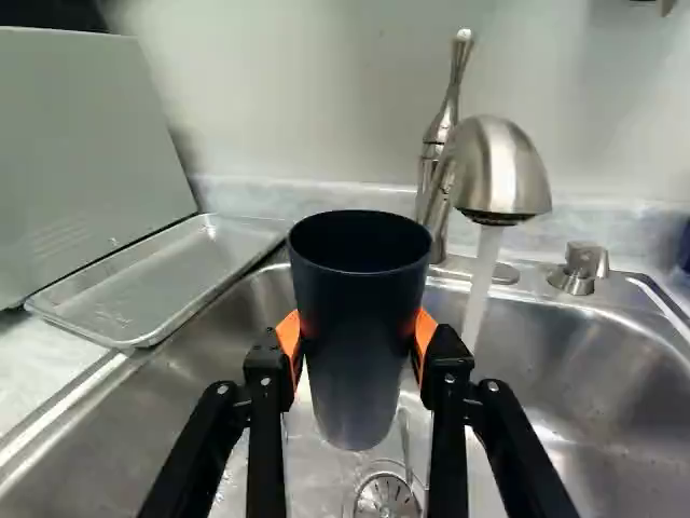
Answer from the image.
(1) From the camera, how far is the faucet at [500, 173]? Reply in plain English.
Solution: In camera coordinates, the faucet at [500, 173] has a depth of 135 mm.
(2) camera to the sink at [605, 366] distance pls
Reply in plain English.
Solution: Measured from the camera, the sink at [605, 366] is 304 mm away.
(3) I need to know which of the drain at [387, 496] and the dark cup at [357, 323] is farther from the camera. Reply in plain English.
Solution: Between the dark cup at [357, 323] and the drain at [387, 496], the one that lies farther from the camera is the drain.
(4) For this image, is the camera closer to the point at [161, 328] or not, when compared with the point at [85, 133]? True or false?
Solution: true
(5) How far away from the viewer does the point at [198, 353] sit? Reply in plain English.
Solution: From where the picture was taken, the point at [198, 353] is about 323 mm away.
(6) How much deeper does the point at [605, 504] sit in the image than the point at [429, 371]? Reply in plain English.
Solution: The depth gap between the point at [429, 371] and the farther point at [605, 504] is 155 mm.
